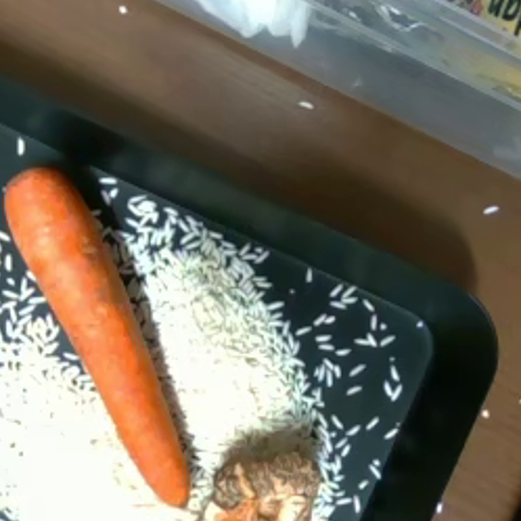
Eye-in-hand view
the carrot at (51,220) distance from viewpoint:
23.8 cm
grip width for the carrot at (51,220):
2.3 cm
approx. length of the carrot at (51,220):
12.8 cm
